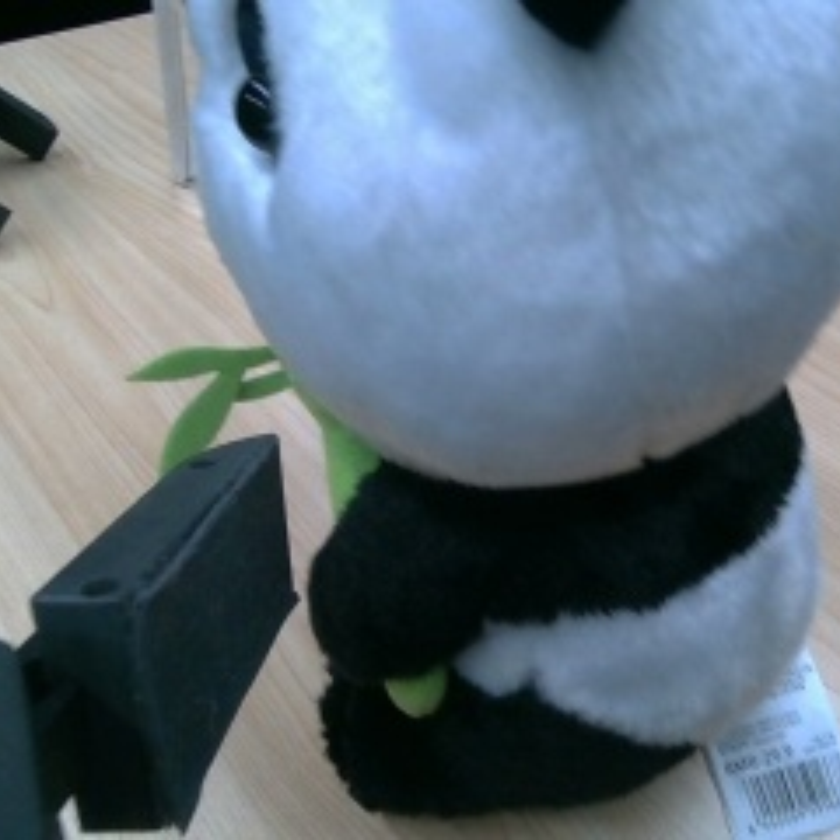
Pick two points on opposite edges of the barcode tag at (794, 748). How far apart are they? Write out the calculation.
Actual size ≈ 3.5 cm
Edges: (716, 776), (838, 734)
Size in the image = √((838 − 716)² + (776 − 734)²) = 129 px
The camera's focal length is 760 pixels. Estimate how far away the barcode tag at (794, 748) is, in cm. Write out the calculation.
Distance from the camera = focal length × actual size / size in the image = 760 × 3.5 / 129 = 20.6 cm
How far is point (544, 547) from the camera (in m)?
0.129
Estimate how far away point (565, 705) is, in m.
0.144
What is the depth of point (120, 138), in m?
0.440
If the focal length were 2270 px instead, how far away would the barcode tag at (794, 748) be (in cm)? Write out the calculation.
Distance from the camera = focal length × actual size / size in the image = 2270 × 3.5 / 129 = 61.6 cm
